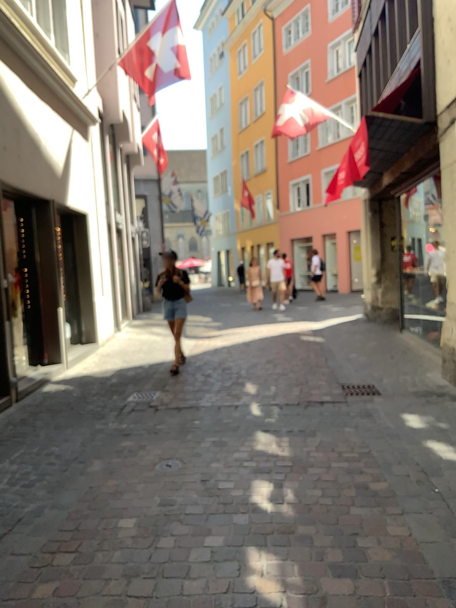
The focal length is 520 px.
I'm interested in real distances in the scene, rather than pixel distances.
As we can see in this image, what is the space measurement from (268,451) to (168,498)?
3.15 ft

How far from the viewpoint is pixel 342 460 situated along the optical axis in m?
3.51

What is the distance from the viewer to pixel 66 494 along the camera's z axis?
10.6 feet

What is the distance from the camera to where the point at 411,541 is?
250 cm

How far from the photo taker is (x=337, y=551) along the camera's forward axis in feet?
7.93

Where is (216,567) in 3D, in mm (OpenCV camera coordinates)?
(-57, 1189, 2309)

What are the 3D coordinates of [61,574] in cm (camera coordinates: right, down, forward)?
(-77, 125, 237)

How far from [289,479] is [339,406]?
5.84 feet

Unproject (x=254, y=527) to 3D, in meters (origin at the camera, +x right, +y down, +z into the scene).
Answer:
(0.13, 1.16, 2.66)

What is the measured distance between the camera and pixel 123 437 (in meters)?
4.25

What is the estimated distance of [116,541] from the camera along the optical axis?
2607 millimetres

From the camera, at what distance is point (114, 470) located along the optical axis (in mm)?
3555

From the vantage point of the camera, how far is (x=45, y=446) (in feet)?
13.5

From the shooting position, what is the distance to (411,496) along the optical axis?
9.73 ft
